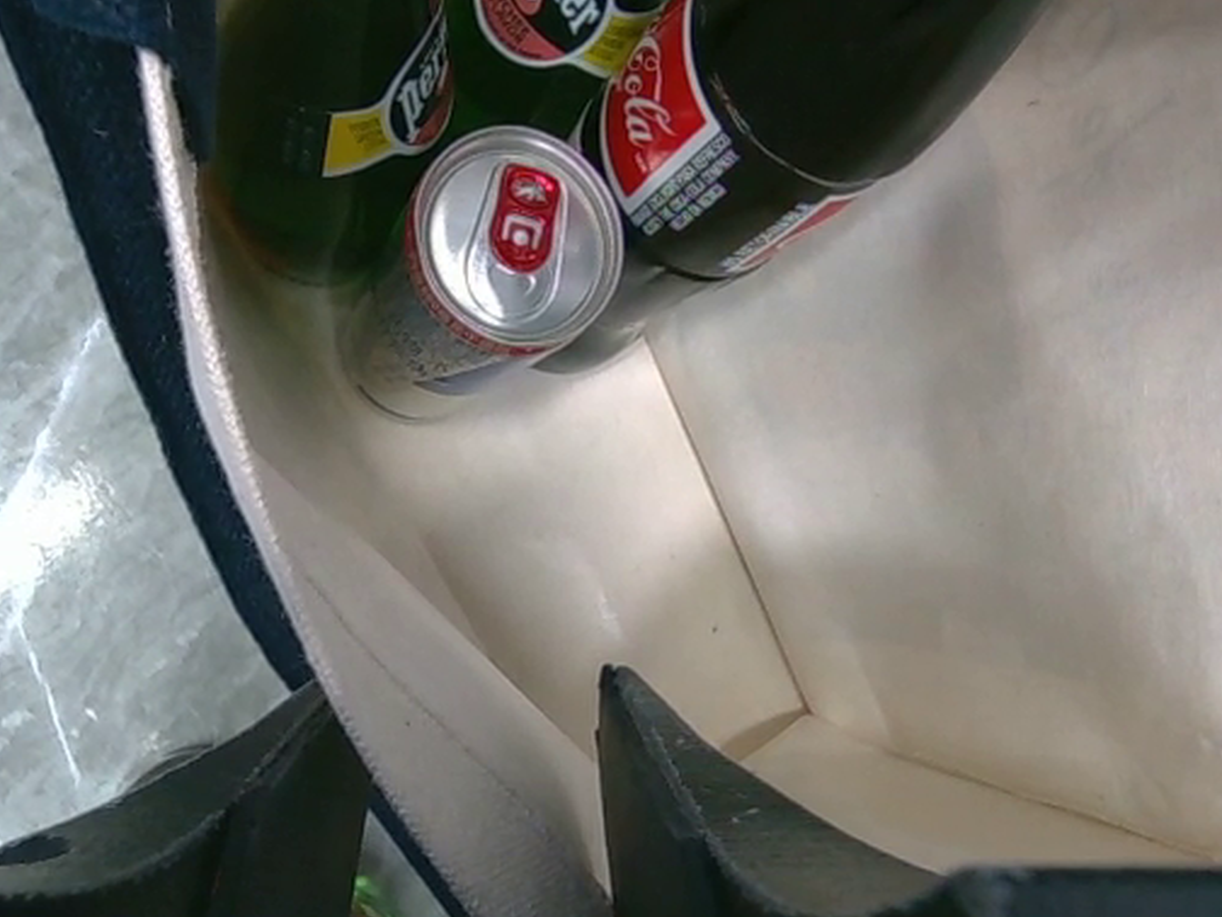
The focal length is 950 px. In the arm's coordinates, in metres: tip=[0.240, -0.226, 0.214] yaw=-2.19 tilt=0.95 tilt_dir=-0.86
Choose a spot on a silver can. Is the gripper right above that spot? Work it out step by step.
Silver can: at (517, 238)
Spot straight below the gripper: (329, 636)
Error right in the picture ≈ 0.026 m
Error up in the picture ≈ 0.098 m
Picture right, in the arm's axes = (cos(yaw), sin(yaw)) = (cos(-2.19), sin(-2.19)) = (-0.580, -0.814)
Picture up, in the arm's axes = (-sin(yaw), cos(yaw)) = (0.814, -0.580)
Move = error right × picture right + error up × picture up = 0.026 × (-0.580, -0.814) + 0.098 × (0.814, -0.580) = (0.065, -0.078) m
New position = tip + move = (0.240, -0.226) + (0.065, -0.078) = (0.305, -0.304) m
Length of the move = √(0.065² + (-0.078)²) = 0.102 m
Lined up (within 0.02 m)? 0.102 ≥ 0.02, so no
